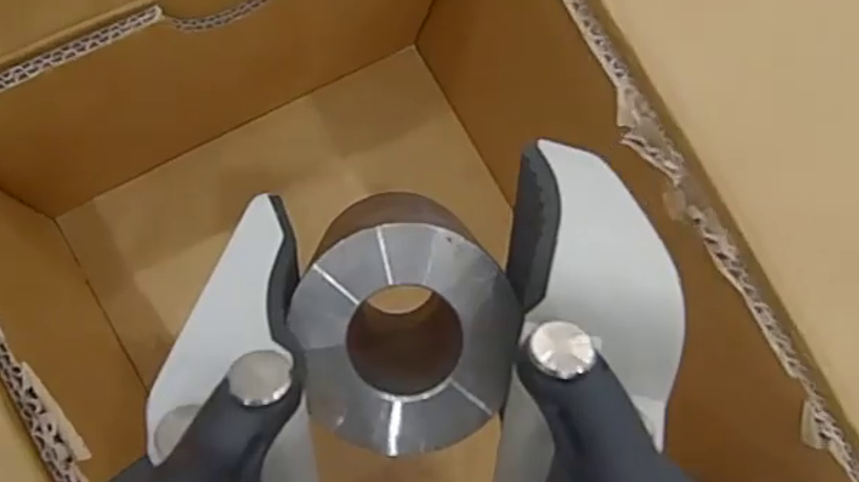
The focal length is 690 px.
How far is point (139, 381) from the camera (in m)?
0.34
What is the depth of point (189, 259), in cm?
35.9
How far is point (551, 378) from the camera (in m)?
0.09
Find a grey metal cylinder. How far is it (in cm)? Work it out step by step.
Position in the image: (434, 376)
Edge pixels: (348, 439), (463, 228)
Size in pixels = sqrt((463 - 348)^2 + (439 - 228)^2) = 240 px
Physical size: about 4.0 cm
Depth = focal length * physical size / size in pixels = 690 * 4.0 / 240 = 11.5 cm
